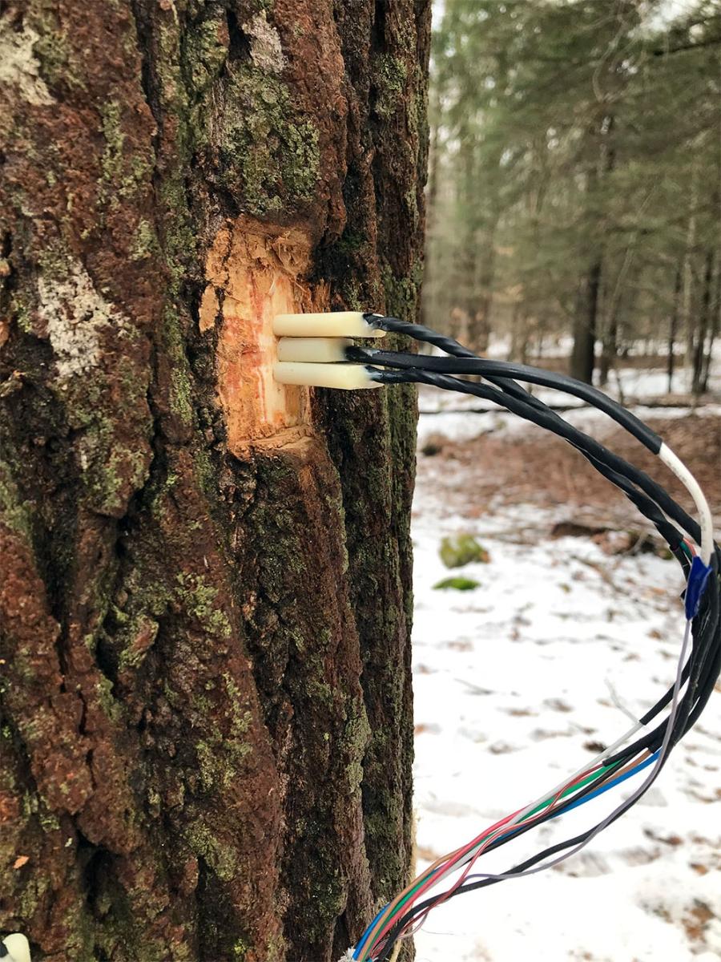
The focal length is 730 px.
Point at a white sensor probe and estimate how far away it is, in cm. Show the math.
Location: (324, 325)
Endpoints: (273, 324), (384, 332)
Apparent size = √((384 − 273)² + (332 − 324)²) = 111 px
True size ≈ 4.0 cm
Distance from the camera = focal length × true size / apparent size = 730 × 4.0 / 111 = 26.3 cm
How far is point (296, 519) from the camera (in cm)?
27.6
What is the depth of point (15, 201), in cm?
21.1
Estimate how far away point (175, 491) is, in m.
0.243
